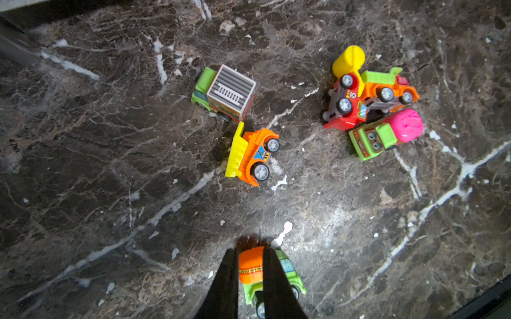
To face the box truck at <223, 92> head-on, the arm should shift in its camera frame up.
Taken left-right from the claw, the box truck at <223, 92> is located 0.02 m to the left.
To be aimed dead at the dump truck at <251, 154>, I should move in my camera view up.
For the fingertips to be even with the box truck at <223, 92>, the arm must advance 0.07 m.
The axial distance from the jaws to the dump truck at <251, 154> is 0.06 m.
